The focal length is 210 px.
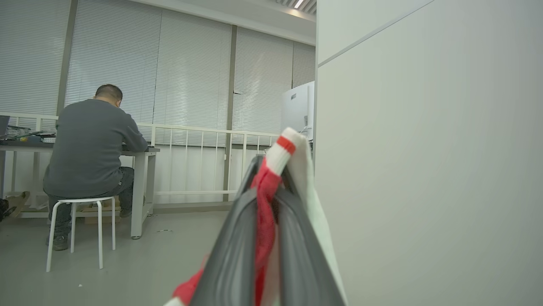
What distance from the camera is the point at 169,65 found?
2.42m

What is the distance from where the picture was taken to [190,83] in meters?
2.52

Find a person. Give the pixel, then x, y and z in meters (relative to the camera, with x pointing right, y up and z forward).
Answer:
(89,144), at (-1.103, 0.035, 1.221)

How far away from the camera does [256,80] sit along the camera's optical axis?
2726 millimetres

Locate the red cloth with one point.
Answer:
(264,199)

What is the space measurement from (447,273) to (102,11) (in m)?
3.28

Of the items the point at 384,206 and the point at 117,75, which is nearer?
the point at 384,206

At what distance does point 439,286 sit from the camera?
1.324 ft

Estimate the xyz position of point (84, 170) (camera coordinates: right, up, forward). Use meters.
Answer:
(-1.129, -0.125, 1.209)

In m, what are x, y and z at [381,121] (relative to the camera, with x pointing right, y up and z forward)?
(0.285, 0.074, 0.525)

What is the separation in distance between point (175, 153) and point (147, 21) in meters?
1.57

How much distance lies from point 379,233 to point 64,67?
9.792 ft

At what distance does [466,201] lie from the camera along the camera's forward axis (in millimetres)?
364

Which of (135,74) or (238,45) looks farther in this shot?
(238,45)

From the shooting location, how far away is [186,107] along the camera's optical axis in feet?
8.18

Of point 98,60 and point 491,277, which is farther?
point 98,60

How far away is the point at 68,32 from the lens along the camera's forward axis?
2007 millimetres

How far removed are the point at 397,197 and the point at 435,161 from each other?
119 millimetres

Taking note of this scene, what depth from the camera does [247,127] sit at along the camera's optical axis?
8.679 ft
